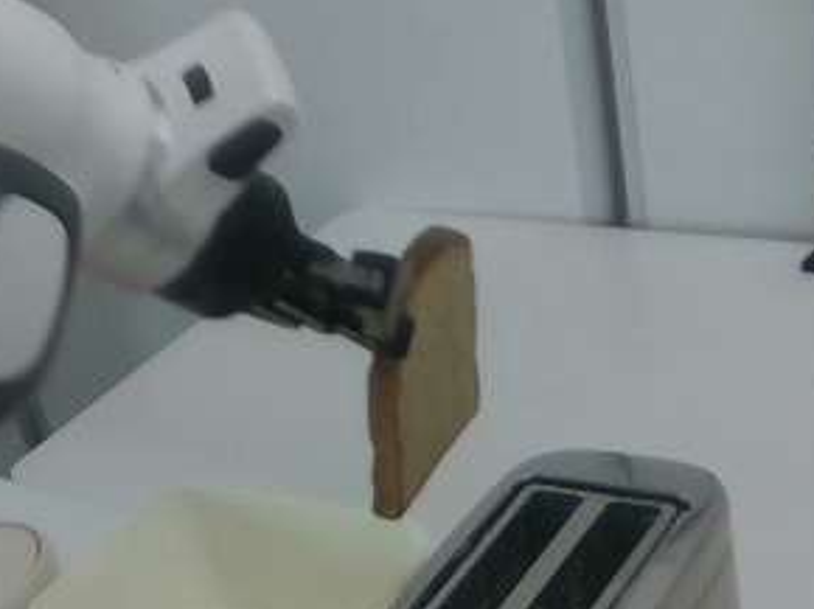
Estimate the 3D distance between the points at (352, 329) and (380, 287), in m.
0.063
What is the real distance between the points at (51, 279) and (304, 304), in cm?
18.8
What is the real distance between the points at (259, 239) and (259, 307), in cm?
7.2
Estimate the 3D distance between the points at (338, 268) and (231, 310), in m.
0.054
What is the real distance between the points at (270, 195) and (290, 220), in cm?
1.5
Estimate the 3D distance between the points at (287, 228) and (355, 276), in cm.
4.0
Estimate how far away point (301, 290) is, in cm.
80.2
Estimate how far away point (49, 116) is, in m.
0.660
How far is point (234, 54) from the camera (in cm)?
71.0
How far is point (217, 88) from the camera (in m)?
0.707
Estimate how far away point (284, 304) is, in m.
0.807
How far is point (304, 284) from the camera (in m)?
0.791
